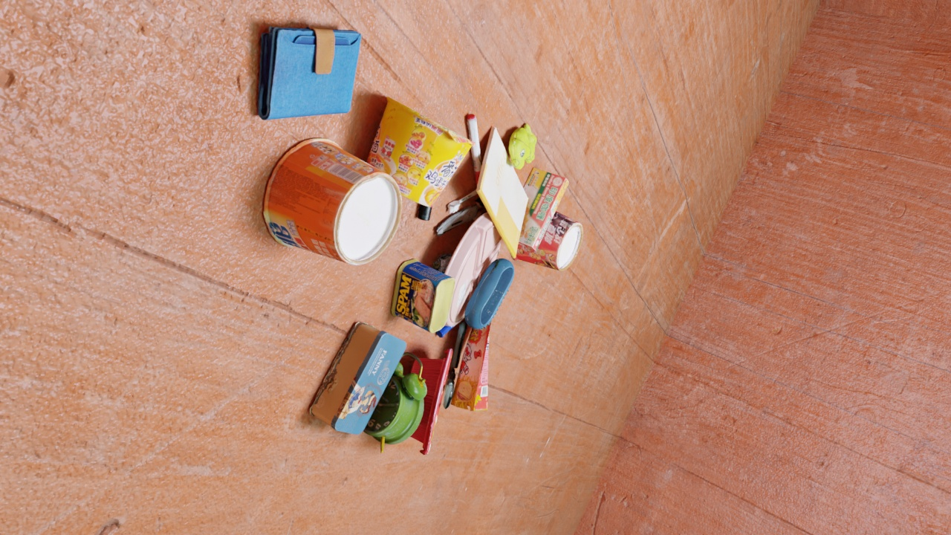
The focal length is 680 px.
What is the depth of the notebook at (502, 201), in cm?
123.9
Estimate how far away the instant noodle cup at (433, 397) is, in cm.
122.8
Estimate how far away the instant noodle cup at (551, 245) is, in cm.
143.8
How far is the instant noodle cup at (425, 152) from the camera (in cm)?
94.4
